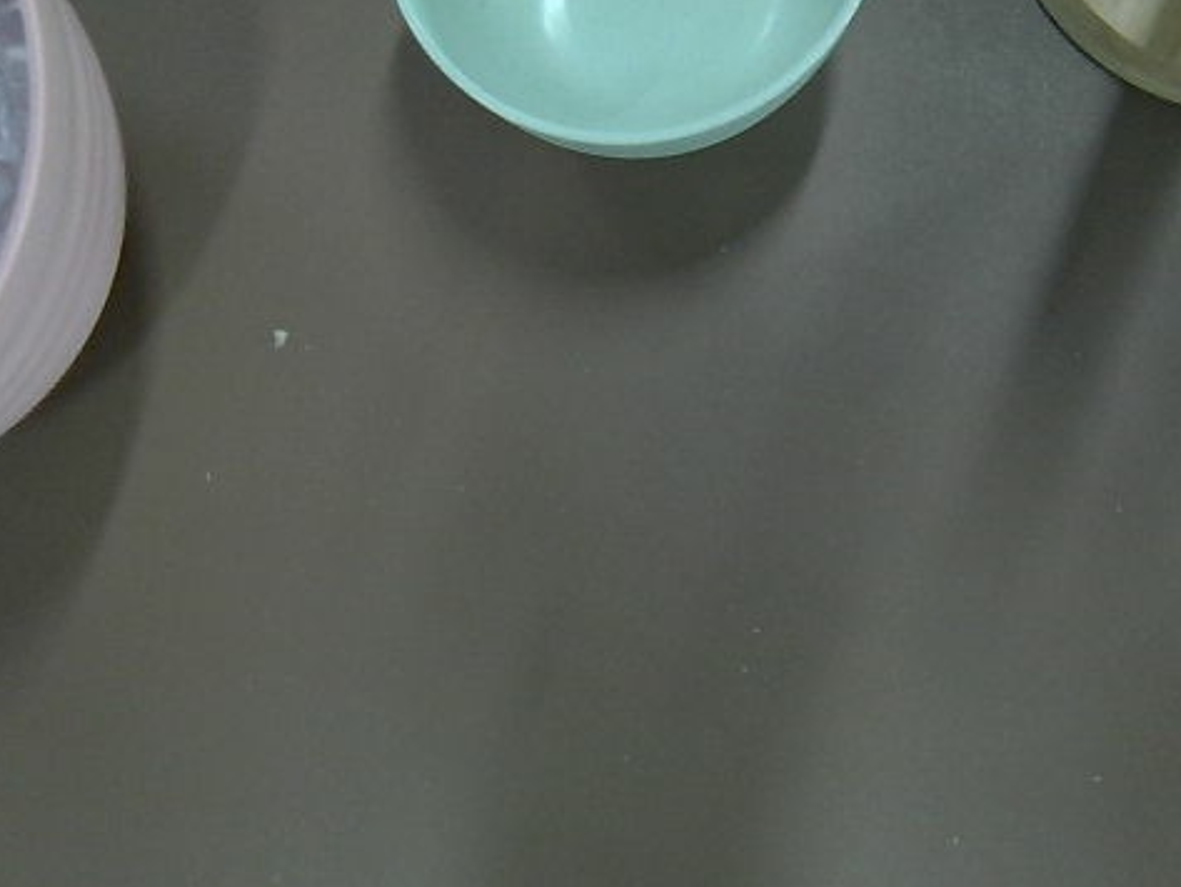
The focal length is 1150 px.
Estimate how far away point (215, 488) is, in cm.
36.1
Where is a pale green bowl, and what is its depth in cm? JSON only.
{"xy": [630, 36], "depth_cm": 35.1}
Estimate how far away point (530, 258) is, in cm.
35.7
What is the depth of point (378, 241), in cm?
36.1
